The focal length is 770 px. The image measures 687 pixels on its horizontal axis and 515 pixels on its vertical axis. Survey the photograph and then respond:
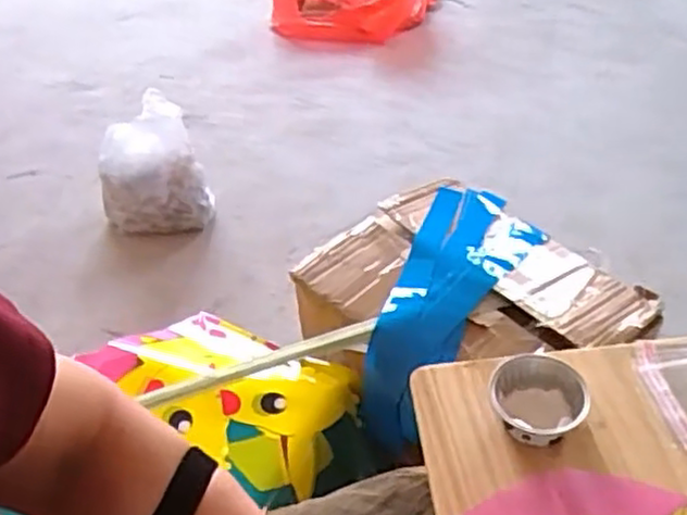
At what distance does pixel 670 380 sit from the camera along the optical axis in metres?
0.724

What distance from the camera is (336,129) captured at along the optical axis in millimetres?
1976

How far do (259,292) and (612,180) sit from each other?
33.01 inches

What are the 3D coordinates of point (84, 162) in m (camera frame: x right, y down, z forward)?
(-0.680, -0.249, 1.998)

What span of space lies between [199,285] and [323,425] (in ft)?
2.350

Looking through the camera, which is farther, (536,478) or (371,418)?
(371,418)

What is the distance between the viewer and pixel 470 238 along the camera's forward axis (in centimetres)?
116.9

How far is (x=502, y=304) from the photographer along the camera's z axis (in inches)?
40.99

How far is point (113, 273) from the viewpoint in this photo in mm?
1770

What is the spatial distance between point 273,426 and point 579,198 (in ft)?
3.325

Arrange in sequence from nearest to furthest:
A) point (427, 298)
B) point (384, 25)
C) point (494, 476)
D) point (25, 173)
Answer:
1. point (494, 476)
2. point (427, 298)
3. point (25, 173)
4. point (384, 25)

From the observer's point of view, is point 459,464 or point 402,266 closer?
point 459,464

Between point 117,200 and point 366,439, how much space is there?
3.170 feet

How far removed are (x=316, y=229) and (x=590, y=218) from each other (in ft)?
1.963

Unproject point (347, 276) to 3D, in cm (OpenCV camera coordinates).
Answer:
(0.5, 2.7, 110.7)

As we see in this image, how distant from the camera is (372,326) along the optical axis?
0.997 metres

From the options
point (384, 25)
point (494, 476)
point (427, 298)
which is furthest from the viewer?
point (384, 25)

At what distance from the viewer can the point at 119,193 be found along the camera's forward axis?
1.757m

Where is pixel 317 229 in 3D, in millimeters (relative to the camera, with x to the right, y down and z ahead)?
(-58, -63, 1733)

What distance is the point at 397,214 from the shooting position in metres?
1.192

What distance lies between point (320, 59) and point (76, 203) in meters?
0.881

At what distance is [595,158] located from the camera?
1.807 metres
